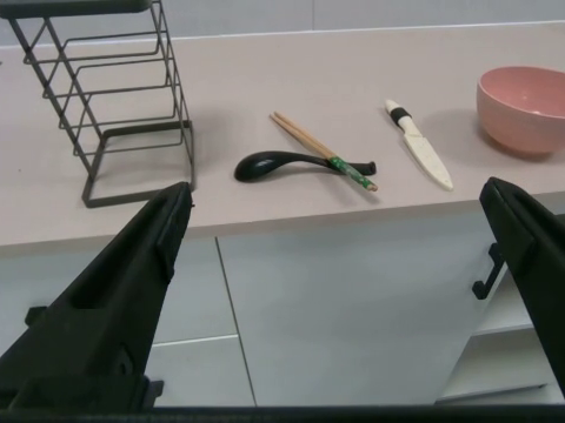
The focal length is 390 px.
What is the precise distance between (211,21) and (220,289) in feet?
1.985

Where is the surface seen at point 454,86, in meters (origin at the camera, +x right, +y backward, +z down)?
(0.290, -0.627, -0.211)

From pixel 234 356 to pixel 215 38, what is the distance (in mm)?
647

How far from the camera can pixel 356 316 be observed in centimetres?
56.2

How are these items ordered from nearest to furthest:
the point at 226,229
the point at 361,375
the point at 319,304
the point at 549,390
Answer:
the point at 226,229 < the point at 319,304 < the point at 361,375 < the point at 549,390

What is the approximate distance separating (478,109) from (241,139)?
0.307m

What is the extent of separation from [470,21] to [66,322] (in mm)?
1031

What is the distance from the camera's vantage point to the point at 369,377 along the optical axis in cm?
72.3

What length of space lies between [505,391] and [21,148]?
3.670 ft

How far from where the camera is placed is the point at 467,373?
87.8cm

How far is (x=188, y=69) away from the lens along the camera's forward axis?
71.2 centimetres

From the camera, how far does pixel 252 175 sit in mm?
442

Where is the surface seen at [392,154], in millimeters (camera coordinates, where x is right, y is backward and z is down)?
(139, -477, -72)

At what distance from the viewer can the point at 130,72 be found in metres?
0.710

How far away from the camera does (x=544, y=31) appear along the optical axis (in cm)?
84.5

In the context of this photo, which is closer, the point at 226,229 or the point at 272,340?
the point at 226,229

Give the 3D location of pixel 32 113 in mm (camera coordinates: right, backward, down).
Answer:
(-372, -600, -147)

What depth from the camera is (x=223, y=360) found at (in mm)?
612

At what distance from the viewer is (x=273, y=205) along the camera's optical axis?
1.360 feet

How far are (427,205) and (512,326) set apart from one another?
0.446 m

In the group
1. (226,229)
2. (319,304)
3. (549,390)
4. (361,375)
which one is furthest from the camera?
(549,390)

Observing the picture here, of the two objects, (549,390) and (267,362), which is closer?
(267,362)
